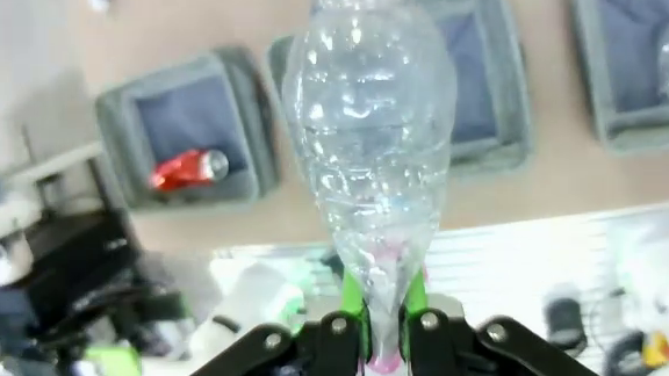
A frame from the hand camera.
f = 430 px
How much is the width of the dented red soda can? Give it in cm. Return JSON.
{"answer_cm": 5.5}
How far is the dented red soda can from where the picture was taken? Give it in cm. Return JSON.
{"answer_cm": 61.8}
